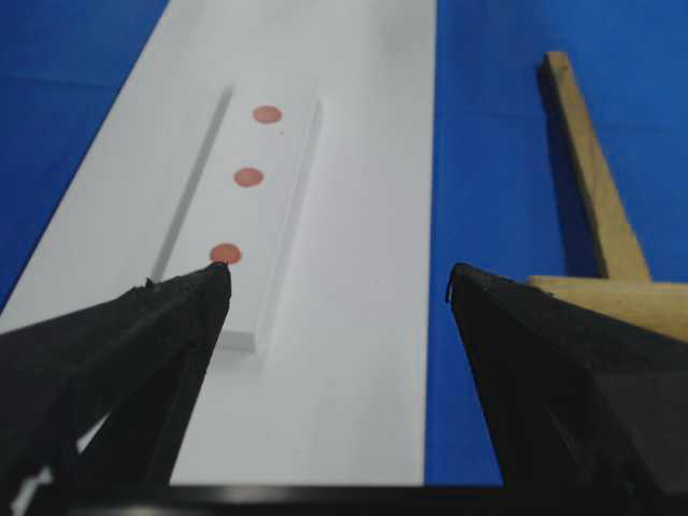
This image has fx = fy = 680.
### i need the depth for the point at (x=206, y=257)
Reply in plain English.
The z-distance from the camera to the point at (x=206, y=257) is 370 mm.

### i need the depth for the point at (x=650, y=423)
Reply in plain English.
The z-distance from the camera to the point at (x=650, y=423) is 88 mm.

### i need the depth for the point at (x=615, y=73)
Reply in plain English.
The z-distance from the camera to the point at (x=615, y=73) is 534 mm.

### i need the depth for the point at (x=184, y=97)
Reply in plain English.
The z-distance from the camera to the point at (x=184, y=97) is 492 mm.

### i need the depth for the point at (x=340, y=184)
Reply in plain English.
The z-distance from the camera to the point at (x=340, y=184) is 437 mm.

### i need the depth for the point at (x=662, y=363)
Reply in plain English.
The z-distance from the camera to the point at (x=662, y=363) is 95 mm.

